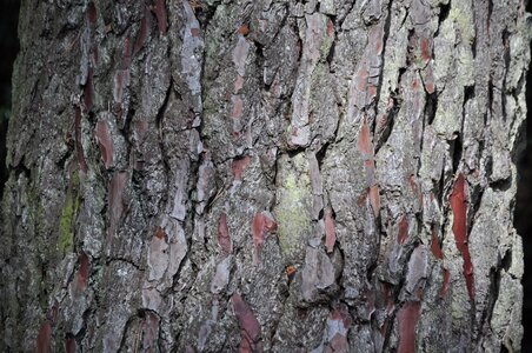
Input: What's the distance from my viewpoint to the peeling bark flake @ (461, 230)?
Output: ~1.32 m
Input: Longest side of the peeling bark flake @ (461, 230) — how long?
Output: ~0.13 m
